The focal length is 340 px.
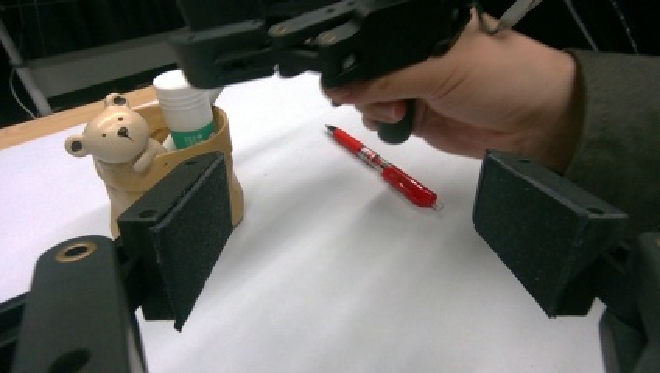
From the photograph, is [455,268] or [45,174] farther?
[45,174]

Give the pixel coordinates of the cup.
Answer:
(237, 196)

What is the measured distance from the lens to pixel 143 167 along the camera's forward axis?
0.556 feet

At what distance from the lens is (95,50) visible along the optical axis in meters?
1.43

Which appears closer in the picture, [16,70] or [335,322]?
[335,322]

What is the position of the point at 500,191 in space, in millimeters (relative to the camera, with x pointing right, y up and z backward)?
(48, -1, -95)

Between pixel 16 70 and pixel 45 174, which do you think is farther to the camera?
pixel 16 70

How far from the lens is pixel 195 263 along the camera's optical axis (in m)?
0.09

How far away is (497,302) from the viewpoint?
196mm

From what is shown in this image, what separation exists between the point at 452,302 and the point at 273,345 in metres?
0.10

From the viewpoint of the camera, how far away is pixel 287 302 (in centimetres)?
19.6

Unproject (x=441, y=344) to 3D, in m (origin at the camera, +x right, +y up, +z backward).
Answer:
(0.058, -0.083, -0.176)

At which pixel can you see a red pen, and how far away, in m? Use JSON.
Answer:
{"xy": [385, 165], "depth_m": 0.287}

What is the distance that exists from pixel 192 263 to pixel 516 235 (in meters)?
0.09

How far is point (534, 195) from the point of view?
0.08 m

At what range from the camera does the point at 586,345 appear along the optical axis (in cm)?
17.6

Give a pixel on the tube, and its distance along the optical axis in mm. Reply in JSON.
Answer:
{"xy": [182, 104], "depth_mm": 176}

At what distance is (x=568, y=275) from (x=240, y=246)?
192 mm

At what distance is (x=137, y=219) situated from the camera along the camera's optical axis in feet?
0.23

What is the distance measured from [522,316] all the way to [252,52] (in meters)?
0.20
